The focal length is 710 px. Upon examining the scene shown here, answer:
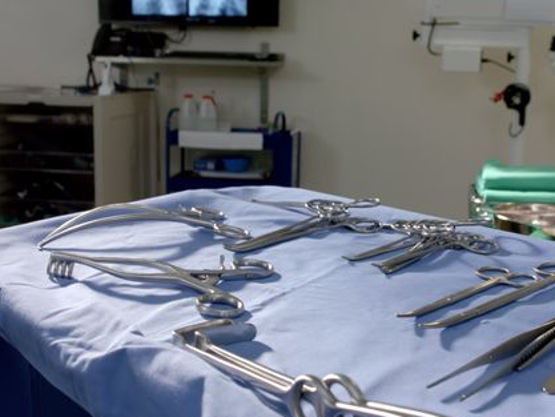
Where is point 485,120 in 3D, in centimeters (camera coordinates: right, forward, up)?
(84, 286, 36)

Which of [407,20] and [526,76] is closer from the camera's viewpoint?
[526,76]

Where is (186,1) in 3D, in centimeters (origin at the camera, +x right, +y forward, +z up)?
(-37, 293, 84)

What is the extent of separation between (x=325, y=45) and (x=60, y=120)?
1.09 metres

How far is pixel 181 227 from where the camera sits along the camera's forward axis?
96cm

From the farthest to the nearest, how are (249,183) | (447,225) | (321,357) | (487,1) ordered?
1. (249,183)
2. (487,1)
3. (447,225)
4. (321,357)

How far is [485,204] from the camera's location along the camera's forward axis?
51.1 inches

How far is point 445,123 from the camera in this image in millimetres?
2906

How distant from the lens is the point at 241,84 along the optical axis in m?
3.07

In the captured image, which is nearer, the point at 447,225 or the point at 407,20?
the point at 447,225

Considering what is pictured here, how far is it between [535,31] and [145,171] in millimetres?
1718

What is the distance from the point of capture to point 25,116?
281cm

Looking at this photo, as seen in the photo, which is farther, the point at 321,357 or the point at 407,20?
the point at 407,20

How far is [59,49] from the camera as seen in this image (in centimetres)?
319

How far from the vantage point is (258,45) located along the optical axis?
3013mm

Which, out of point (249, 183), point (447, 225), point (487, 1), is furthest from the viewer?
point (249, 183)

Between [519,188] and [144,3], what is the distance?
2055 millimetres

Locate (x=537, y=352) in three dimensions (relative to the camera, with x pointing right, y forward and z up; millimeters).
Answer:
(217, 586, -121)

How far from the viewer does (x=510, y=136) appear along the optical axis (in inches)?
110

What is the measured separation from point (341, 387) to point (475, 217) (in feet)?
2.68

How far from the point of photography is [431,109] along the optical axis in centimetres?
291

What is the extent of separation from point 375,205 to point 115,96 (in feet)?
6.12

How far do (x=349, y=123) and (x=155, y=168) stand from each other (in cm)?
89
